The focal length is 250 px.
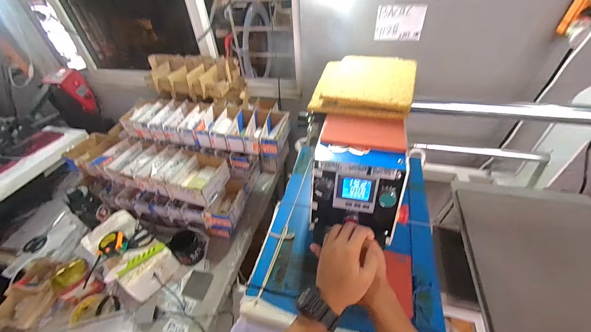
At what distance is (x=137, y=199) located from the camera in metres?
0.901

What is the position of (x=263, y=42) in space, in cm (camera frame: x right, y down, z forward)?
(-20.0, -76.6, 157.3)

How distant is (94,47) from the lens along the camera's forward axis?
4.395ft

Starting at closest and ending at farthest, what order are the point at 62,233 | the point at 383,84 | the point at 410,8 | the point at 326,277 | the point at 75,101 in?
1. the point at 326,277
2. the point at 383,84
3. the point at 410,8
4. the point at 62,233
5. the point at 75,101

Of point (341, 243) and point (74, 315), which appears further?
point (74, 315)

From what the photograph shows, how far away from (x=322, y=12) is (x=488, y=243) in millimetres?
896

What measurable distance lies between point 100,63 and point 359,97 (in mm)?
1539

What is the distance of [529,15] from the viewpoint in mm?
782

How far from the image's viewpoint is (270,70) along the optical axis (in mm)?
1631

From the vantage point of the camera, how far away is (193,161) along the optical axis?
3.012 feet

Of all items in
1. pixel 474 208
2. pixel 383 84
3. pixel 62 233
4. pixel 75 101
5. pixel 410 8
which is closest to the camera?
pixel 383 84

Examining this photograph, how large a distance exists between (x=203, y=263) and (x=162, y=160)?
0.402m

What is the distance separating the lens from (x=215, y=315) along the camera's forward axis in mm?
747

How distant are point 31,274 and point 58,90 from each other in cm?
96.9

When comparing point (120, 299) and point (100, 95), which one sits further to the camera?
point (100, 95)

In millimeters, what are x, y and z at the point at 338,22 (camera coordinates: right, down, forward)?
(155, -520, 921)

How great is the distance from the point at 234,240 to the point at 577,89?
118.3 centimetres

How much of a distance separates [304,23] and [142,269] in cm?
97.8

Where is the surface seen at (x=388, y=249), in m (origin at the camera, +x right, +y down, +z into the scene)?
(0.223, 0.200, 0.610)

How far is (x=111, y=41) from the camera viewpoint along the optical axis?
144.4 centimetres

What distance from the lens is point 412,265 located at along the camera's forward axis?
0.573 meters

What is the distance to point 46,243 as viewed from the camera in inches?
40.25

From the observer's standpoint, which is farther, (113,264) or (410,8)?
(410,8)
